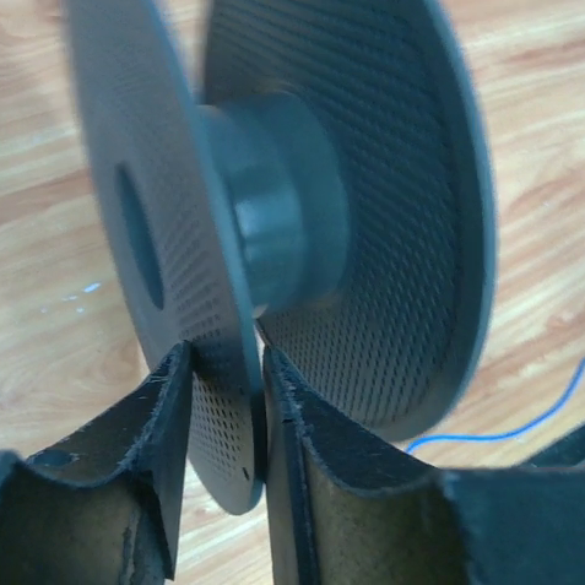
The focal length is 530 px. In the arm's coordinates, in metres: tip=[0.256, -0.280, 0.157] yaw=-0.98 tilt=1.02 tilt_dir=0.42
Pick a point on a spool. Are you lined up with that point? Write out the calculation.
Spool: at (340, 180)
Where the gripper would land, going straight down: (226, 357)
Error right in the image: about 0.030 m
Error up in the image: about 0.051 m
Image right, in the arm's axes = (cos(yaw), sin(yaw)) = (cos(-0.98), sin(-0.98)) = (0.557, -0.830)
Image up, in the arm's axes = (-sin(yaw), cos(yaw)) = (0.830, 0.557)
Move = error right * image right + error up * image up = 0.030 * (0.557, -0.830) + 0.051 * (0.830, 0.557) = (0.059, 0.004) m
Target = tip + move = (0.256, -0.280) + (0.059, 0.004) = (0.315, -0.276) m
Length of the move = sqrt(0.059^2 + 0.004^2) = 0.059 m
Lined up (within 0.02 m)? 0.059 >= 0.02, so no
